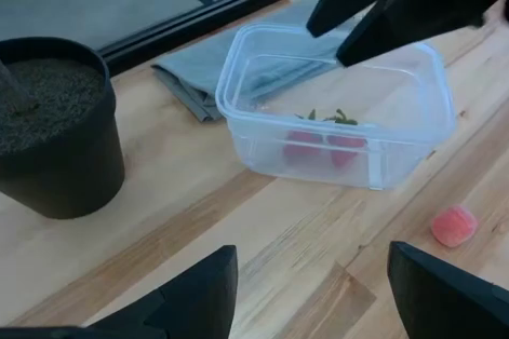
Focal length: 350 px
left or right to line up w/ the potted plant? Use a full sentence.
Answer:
The side of the gripper that the potted plant is on is the left.
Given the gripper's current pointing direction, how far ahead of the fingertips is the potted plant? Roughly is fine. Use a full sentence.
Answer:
Along the gripper's pointing direction, the potted plant lies ahead of the fingertips by 13 centimeters.
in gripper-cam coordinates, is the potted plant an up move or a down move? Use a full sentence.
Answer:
From the wrist cam's viewpoint, getting the tool on the potted plant means going up.
